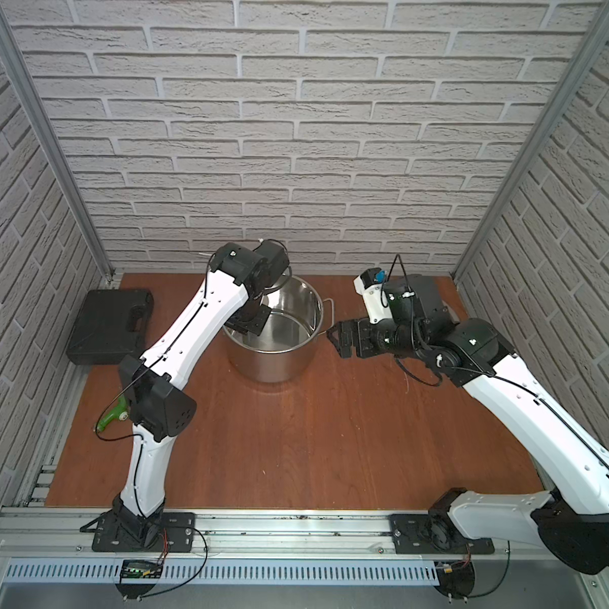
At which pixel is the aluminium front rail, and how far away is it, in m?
(221, 535), 0.770 m
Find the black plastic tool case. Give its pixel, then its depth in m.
(110, 329), 1.012 m
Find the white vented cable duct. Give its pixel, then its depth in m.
(13, 573), 0.711 m
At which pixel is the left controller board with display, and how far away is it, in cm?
(130, 568), 73.5 cm
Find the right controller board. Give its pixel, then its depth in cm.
(457, 578), 71.1 cm
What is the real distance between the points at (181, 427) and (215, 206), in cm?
70.2
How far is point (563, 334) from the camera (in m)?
0.83
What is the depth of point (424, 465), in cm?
85.2
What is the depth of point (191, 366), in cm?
53.2
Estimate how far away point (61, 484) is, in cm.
82.4
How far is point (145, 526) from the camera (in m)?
0.64
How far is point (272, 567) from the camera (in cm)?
72.1
